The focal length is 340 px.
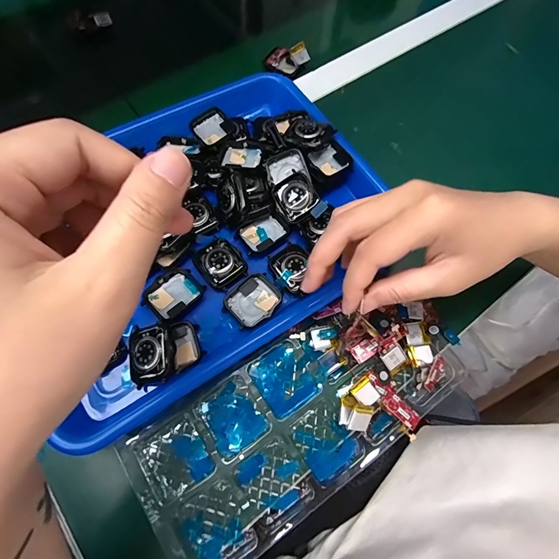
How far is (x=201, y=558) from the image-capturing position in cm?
23.8

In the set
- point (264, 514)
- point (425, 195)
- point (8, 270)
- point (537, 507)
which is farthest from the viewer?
point (264, 514)

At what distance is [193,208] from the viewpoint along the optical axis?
30.9cm

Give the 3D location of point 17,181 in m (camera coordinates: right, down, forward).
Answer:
(-0.072, -0.027, 0.095)

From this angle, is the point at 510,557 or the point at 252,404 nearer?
the point at 510,557

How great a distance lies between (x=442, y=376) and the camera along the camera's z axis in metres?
0.291

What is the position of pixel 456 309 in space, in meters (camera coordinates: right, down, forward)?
(0.158, 0.027, 0.306)

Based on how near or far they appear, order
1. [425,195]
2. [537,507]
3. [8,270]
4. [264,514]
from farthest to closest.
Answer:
[264,514] > [537,507] > [425,195] > [8,270]

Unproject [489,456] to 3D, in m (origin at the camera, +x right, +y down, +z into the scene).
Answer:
(0.159, 0.134, 0.259)

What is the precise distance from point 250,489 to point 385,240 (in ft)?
0.680

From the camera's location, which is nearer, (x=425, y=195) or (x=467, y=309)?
(x=425, y=195)

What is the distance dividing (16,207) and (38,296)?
2.7cm

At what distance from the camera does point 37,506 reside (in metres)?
0.123

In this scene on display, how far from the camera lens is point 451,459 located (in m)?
0.284

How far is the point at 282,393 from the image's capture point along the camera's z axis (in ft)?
0.917

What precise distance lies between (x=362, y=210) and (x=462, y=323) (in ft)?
0.569

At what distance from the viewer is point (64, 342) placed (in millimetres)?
90

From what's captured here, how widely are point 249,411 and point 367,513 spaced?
15.0 centimetres

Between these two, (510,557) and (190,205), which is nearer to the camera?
(510,557)

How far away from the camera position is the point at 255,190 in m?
0.307

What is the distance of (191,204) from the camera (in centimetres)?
31.1

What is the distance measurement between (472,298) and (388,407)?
0.406 ft

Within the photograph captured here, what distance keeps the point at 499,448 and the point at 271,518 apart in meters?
0.177
